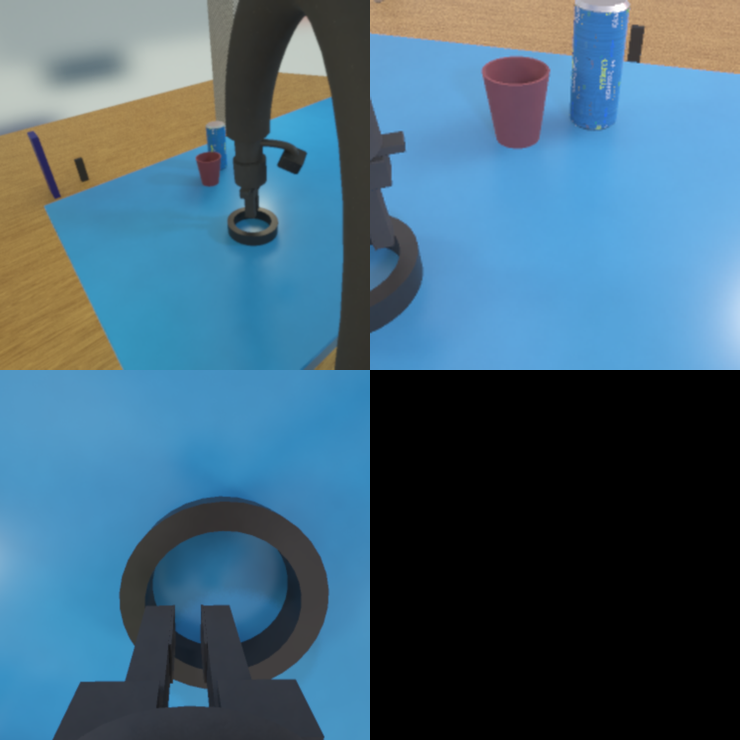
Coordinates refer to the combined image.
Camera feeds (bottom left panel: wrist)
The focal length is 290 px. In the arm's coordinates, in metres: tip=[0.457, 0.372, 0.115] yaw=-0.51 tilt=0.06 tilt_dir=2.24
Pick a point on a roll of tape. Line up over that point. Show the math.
Roll of tape: pixel (295, 608)
Where the gripper would land: (190, 594)
Gap right in the image ≈ 0.054 m
Gap up in the image ≈ 0.000 m
Image right, in the arm's axes = (cos(yaw), sin(yaw)) = (cos(-0.51), sin(-0.51)) = (0.873, -0.488)
Image up, in the arm's axes = (-sin(yaw), cos(yaw)) = (0.488, 0.873)
Move = gap right · image right + gap up · image up = 0.054 · (0.873, -0.488) + 0.000 · (0.488, 0.873) = (0.047, -0.026) m
New position = tip + move = (0.457, 0.372) + (0.047, -0.026) = (0.504, 0.346) m
Length of the move = √(0.047² + (-0.026)²) = 0.054 m
Already lined up (within 0.02 m)? 0.054 ≥ 0.02, so no
